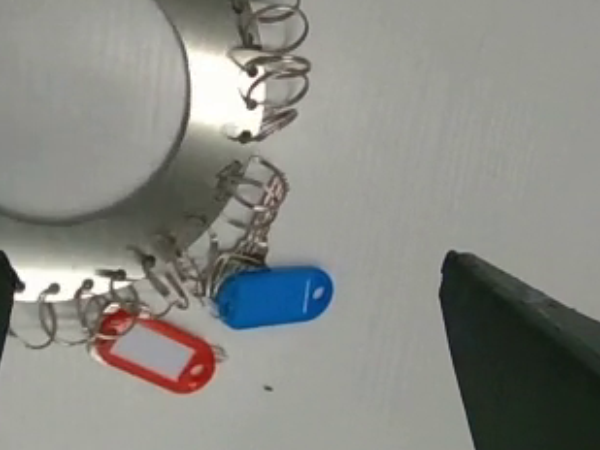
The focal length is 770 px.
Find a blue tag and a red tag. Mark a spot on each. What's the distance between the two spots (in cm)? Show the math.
Blue tag: at (268, 295), depth ≈ 28.3 cm
Red tag: at (156, 350), depth ≈ 27.6 cm
Gap in the image plane ≈ 4.5 cm
Depth gap = 28.3 − 27.6 = 0.7 cm
Distance = √(gap in the image plane² + depth gap²) = √(4.5² + 0.7²) = 4.6 cm
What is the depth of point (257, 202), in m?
0.28
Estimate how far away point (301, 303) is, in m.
0.29
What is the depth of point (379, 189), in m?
0.30
